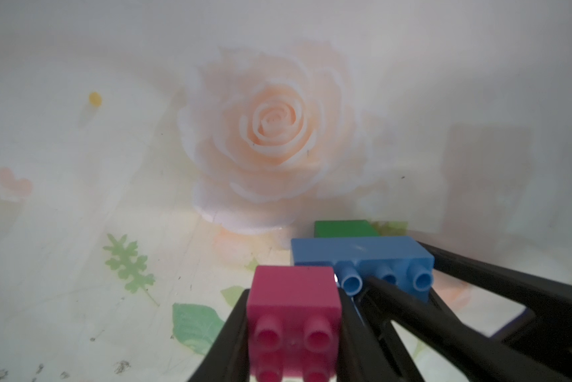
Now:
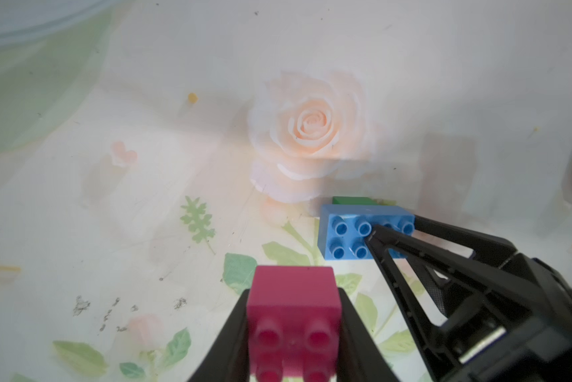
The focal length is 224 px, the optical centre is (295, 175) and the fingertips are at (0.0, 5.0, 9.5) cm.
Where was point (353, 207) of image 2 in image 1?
[340, 243]
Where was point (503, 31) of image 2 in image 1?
out of view
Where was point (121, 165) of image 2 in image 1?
[13, 199]
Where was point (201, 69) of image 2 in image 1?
[102, 56]
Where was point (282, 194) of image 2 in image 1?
[242, 223]
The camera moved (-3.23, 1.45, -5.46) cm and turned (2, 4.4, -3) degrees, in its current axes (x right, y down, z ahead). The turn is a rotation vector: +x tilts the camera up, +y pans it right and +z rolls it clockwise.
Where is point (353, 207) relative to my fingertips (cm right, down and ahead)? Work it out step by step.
In image 1: (340, 243)
Lens distortion: small
Without the rotation = (340, 243) rotated by (-2, -4.4, 3) degrees = (319, 253)
Disparity in y = 253 − 207 = 46 px
Pixels from centre = 253 − 175 = 78 px
Depth = (focal length × move down − pixels from centre × move ahead) ÷ disparity = (224 × 1.45 − 78 × (-5.46)) ÷ 46 = (324.8 − (-425.88)) ÷ 46 = 750.68 ÷ 46 = 16.3 cm
Right of the camera ≈ 4.3 cm
Down from the camera ≈ 2.2 cm
Offset = (right, down, depth) − fingertips = (4.3, 2.2, 16.3) − (0.0, 5.0, 9.5) = (4.3, -2.8, 6.8) cm
Between the fingers? no
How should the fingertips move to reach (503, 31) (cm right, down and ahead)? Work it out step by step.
In image 1: out of view, so can't triangulate
Depth by eye ≈ 18.8 cm
Right of the camera ≈ 17.6 cm
Down from the camera ≈ -11.3 cm
Offset = (right, down, depth) − fingertips = (17.6, -11.3, 18.8) − (0.0, 5.0, 9.5) = (17.6, -16.3, 9.3) cm
Between the fingers? no
